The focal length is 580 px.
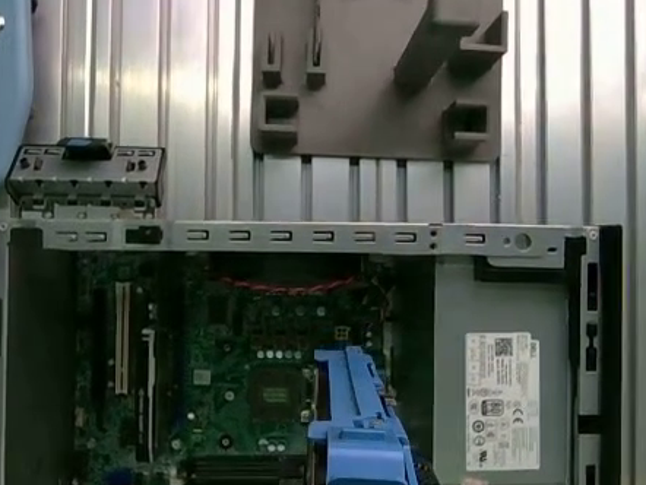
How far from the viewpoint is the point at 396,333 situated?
45.5 centimetres

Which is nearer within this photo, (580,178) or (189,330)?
(189,330)

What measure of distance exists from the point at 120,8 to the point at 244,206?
19.4 cm

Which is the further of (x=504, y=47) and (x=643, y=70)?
(x=643, y=70)

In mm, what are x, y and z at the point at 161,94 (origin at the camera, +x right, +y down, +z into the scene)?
(-133, -122, 476)

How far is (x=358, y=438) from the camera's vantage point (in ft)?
0.44

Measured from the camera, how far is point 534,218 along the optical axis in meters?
0.49

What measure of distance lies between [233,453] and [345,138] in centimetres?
27.0

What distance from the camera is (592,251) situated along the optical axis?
1.042ft

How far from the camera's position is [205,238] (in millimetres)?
305

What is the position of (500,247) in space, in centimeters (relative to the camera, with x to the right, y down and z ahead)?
(9.6, 0.3, 31.1)

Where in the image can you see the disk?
[355,424]

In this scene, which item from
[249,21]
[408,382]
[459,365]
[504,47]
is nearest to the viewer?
[459,365]

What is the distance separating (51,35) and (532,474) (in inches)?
18.87

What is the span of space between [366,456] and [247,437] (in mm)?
359

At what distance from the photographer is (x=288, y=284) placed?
32.0cm

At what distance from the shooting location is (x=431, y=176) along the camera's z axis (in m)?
0.48

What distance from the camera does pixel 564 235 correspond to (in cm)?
31.3
